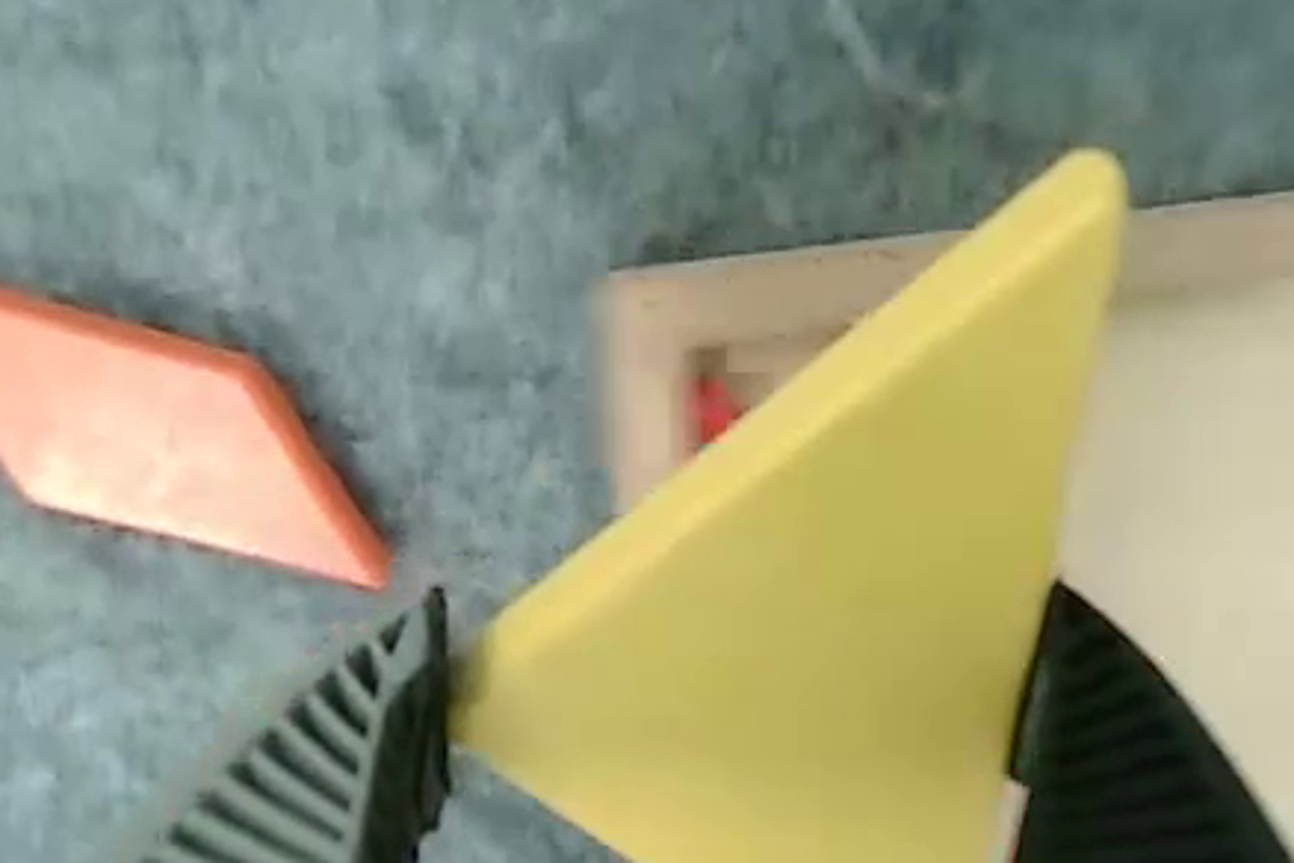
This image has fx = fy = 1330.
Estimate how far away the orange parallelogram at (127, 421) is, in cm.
18.1
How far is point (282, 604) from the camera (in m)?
0.184
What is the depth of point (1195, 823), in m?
0.092
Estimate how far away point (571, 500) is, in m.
0.180
